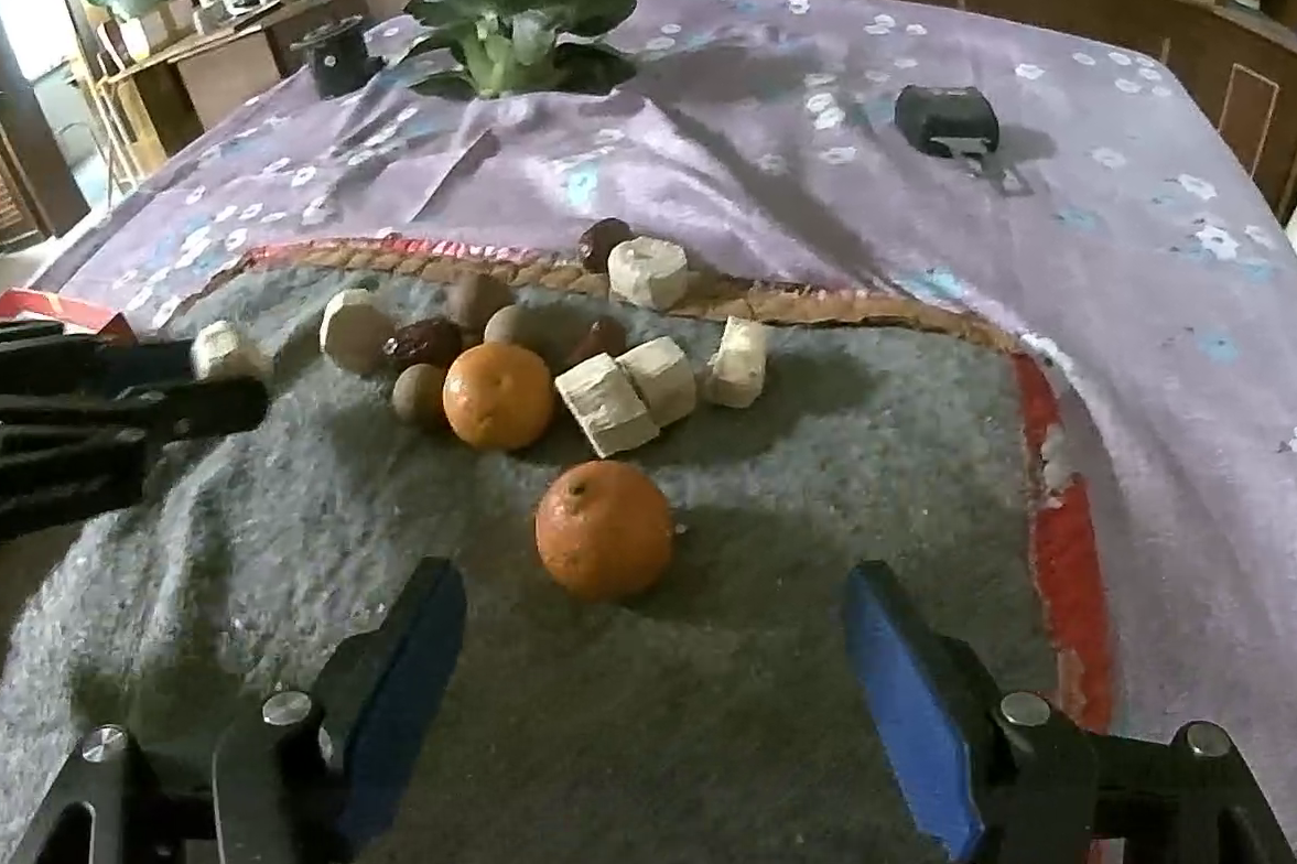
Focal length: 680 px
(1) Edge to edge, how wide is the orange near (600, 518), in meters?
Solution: The orange near (600, 518): about 0.033 m.
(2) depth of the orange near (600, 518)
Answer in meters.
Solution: The depth is 0.154 m.
